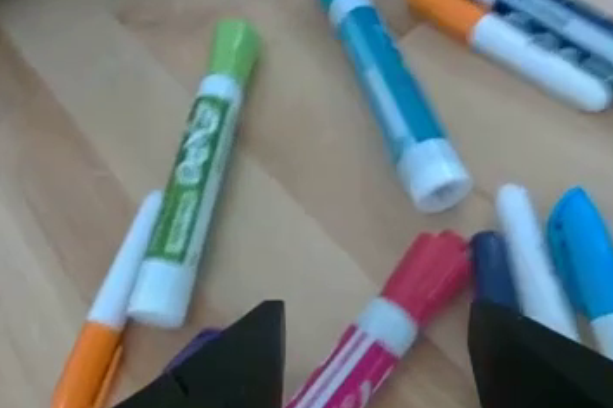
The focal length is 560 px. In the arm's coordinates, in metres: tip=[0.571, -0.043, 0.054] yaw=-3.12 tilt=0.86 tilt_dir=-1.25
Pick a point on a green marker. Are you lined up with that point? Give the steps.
Green marker: pixel (198, 175)
Going straight down, the gripper lands at: (433, 383)
Offset right in the picture ~ -0.070 m
Offset up in the picture ~ 0.070 m
Picture right, in the arm's axes = (cos(yaw), sin(yaw)) = (cos(-3.12), sin(-3.12)) = (-1.000, -0.022)
Picture up, in the arm's axes = (-sin(yaw), cos(yaw)) = (0.022, -1.000)
Move = offset right * picture right + offset up * picture up = -0.070 * (-1.000, -0.022) + 0.070 * (0.022, -1.000) = (0.072, -0.068) m
Target = tip + move = (0.571, -0.043) + (0.072, -0.068) = (0.643, -0.111) m
Distance to move = sqrt(0.072**2 + (-0.068)**2) = 0.099 m
Lined up (within 0.02 m)? 0.099 >= 0.02, so no
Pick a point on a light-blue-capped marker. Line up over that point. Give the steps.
Light-blue-capped marker: pixel (591, 268)
Going straight down, the gripper lands at: (433, 383)
Offset right in the picture ~ 0.046 m
Offset up in the picture ~ 0.026 m
Picture right, in the arm's axes = (cos(yaw), sin(yaw)) = (cos(-3.12), sin(-3.12)) = (-1.000, -0.022)
Picture up, in the arm's axes = (-sin(yaw), cos(yaw)) = (0.022, -1.000)
Move = offset right * picture right + offset up * picture up = 0.046 * (-1.000, -0.022) + 0.026 * (0.022, -1.000) = (-0.045, -0.027) m
Target = tip + move = (0.571, -0.043) + (-0.045, -0.027) = (0.526, -0.070) m
Distance to move = sqrt((-0.045)**2 + (-0.027)**2) = 0.052 m
Lined up before the move (within 0.02 m)? 0.052 >= 0.02, so no
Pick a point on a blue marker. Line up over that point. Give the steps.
Blue marker: pixel (383, 75)
Going straight down, the gripper lands at: (433, 383)
Offset right in the picture ~ -0.005 m
Offset up in the picture ~ 0.098 m
Picture right, in the arm's axes = (cos(yaw), sin(yaw)) = (cos(-3.12), sin(-3.12)) = (-1.000, -0.022)
Picture up, in the arm's axes = (-sin(yaw), cos(yaw)) = (0.022, -1.000)
Move = offset right * picture right + offset up * picture up = -0.005 * (-1.000, -0.022) + 0.098 * (0.022, -1.000) = (0.007, -0.098) m
Target = tip + move = (0.571, -0.043) + (0.007, -0.098) = (0.578, -0.141) m
Distance to move = sqrt(0.007**2 + (-0.098)**2) = 0.098 m
Lined up before the move (within 0.02 m)? 0.098 >= 0.02, so no
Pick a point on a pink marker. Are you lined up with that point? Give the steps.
Pink marker: pixel (378, 322)
Going straight down, the gripper lands at: (433, 383)
Offset right in the picture ~ -0.011 m
Offset up in the picture ~ 0.014 m
Picture right, in the arm's axes = (cos(yaw), sin(yaw)) = (cos(-3.12), sin(-3.12)) = (-1.000, -0.022)
Picture up, in the arm's axes = (-sin(yaw), cos(yaw)) = (0.022, -1.000)
Move = offset right * picture right + offset up * picture up = -0.011 * (-1.000, -0.022) + 0.014 * (0.022, -1.000) = (0.011, -0.014) m
Target = tip + move = (0.571, -0.043) + (0.011, -0.014) = (0.582, -0.057) m
Distance to move = sqrt(0.011**2 + (-0.014)**2) = 0.018 m
Lined up (within 0.02 m)? 0.018 < 0.02, so yes
